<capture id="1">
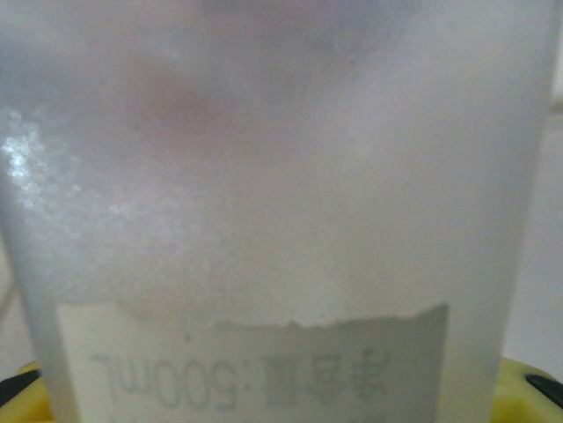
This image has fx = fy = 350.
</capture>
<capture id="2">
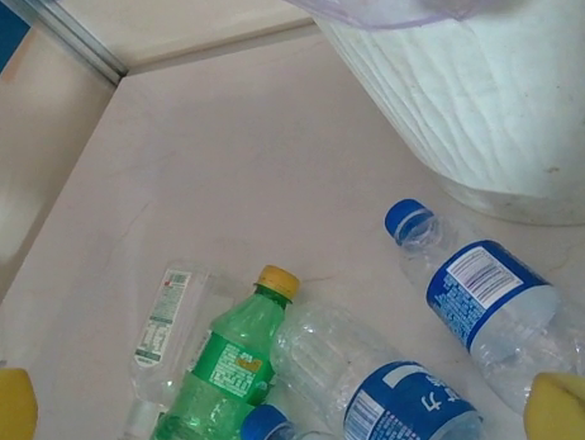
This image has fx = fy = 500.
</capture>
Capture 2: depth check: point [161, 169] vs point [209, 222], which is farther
Point [161, 169]
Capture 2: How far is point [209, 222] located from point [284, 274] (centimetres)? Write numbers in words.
Sixteen centimetres
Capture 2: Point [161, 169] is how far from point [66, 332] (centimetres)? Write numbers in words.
Twenty-one centimetres
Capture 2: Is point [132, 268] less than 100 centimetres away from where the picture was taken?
Yes
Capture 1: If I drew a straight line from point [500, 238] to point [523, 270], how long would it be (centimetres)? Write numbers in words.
Four centimetres
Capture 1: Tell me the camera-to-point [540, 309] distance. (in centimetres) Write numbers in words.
Thirty-two centimetres
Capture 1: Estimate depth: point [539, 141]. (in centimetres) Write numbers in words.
Forty centimetres
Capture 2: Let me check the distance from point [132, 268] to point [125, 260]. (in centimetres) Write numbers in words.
Two centimetres
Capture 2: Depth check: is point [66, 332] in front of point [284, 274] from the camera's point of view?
No
